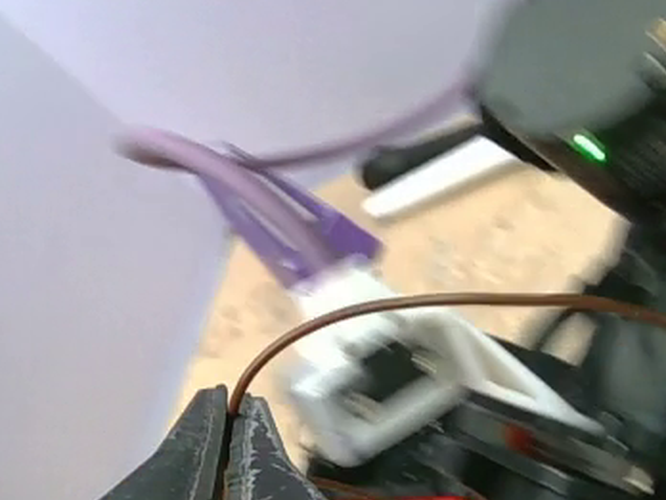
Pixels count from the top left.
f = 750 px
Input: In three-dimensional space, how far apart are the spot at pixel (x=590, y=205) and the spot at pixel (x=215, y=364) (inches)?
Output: 18.0
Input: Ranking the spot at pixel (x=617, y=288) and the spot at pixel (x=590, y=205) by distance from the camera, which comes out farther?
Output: spot at pixel (x=590, y=205)
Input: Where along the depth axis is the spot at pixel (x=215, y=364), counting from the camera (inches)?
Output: 34.5
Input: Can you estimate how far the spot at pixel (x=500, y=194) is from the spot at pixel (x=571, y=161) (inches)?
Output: 22.3
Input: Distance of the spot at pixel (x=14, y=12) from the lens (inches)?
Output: 36.2
